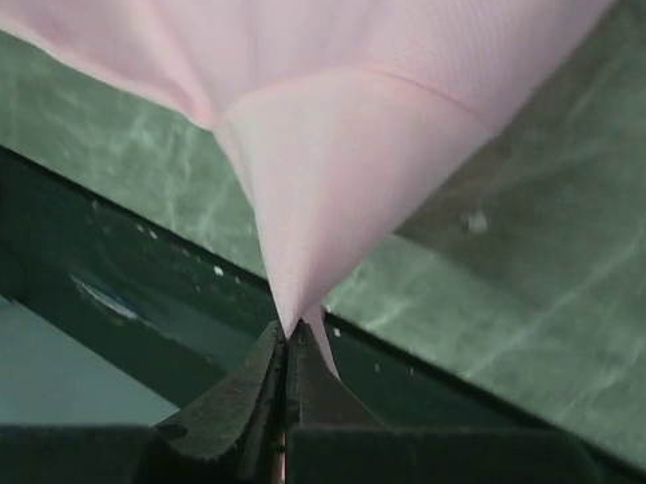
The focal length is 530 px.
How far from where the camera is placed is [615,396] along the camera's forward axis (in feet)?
0.699

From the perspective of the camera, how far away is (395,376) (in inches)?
10.26

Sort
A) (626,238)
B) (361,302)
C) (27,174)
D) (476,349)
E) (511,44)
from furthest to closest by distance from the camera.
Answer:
(27,174)
(361,302)
(476,349)
(626,238)
(511,44)

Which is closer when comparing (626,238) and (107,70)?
(626,238)

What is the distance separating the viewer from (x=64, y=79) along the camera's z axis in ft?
1.054

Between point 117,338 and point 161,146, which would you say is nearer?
point 161,146

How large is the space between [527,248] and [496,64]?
0.078 metres

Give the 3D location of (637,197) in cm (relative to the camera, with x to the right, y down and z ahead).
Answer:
(11.2, -1.6, 19.0)

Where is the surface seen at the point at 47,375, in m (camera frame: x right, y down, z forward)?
(-0.238, 0.115, 0.440)

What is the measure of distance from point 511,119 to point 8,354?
0.469m

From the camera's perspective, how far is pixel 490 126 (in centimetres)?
18.4

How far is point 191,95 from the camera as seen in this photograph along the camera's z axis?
9.44 inches

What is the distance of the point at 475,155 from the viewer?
21.4 centimetres

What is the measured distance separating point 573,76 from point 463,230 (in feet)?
0.231

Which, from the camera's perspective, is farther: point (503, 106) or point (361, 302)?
point (361, 302)

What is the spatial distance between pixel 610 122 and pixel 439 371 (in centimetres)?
12.9

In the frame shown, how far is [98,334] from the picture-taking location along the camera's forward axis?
1.238 feet

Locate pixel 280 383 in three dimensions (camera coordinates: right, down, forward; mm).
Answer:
(-8, 27, 99)

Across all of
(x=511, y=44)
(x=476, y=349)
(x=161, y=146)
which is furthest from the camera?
(x=161, y=146)

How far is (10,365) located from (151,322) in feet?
0.729

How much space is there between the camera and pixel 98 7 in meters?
0.244

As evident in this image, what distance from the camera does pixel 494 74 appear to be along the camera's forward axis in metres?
0.173
